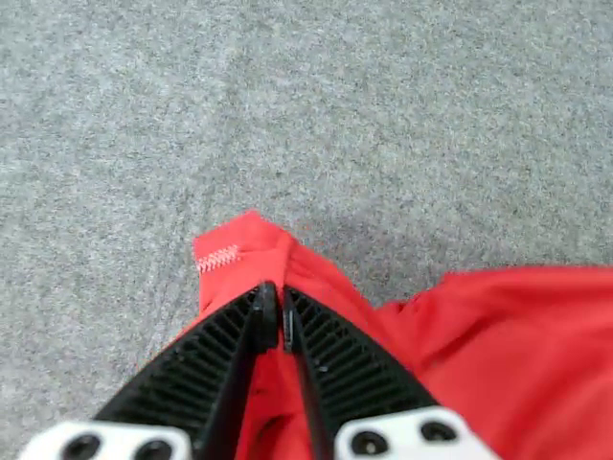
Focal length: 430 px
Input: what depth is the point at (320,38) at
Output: 0.307m
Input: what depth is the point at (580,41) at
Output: 0.317m
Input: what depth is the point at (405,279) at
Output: 0.265m
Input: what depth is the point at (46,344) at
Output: 0.247m
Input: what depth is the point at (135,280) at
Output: 0.258m
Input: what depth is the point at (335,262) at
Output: 0.266m
